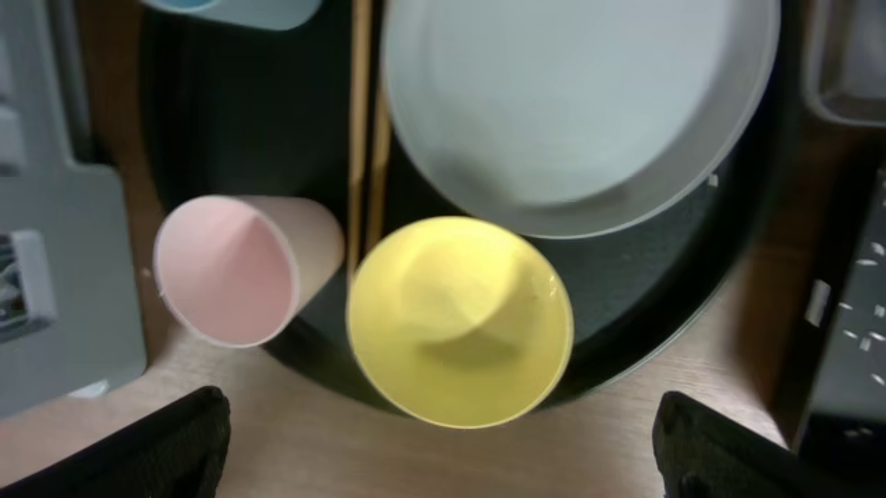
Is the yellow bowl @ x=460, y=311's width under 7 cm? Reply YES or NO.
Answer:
NO
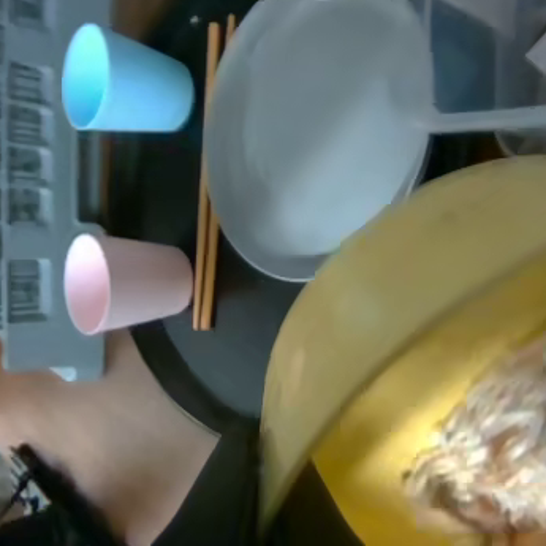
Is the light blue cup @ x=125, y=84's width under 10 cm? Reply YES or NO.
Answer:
YES
